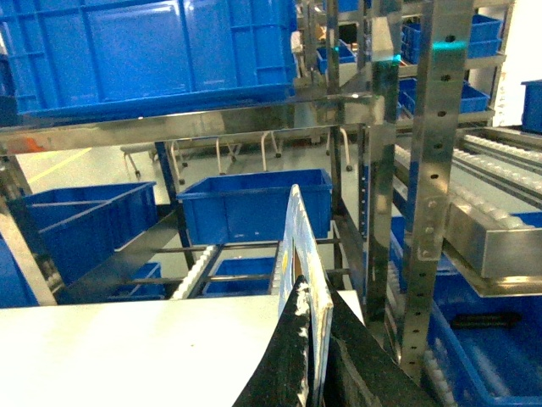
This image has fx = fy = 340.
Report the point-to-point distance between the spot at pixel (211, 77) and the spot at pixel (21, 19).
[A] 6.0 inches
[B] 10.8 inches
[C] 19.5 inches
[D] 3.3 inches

[B] 10.8 inches

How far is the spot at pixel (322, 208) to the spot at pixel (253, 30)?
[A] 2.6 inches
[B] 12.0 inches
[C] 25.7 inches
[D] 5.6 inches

[C] 25.7 inches

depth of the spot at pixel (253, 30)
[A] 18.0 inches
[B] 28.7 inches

[A] 18.0 inches

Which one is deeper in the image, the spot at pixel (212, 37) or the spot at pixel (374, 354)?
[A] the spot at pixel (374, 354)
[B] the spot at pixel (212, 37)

[B] the spot at pixel (212, 37)

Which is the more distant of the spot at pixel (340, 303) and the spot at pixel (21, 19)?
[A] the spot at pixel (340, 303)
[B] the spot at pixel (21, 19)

[B] the spot at pixel (21, 19)

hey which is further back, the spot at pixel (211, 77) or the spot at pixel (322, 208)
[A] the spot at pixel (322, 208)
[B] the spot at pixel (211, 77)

[A] the spot at pixel (322, 208)

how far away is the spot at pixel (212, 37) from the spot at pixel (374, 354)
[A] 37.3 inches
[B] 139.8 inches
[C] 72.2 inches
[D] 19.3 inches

[D] 19.3 inches

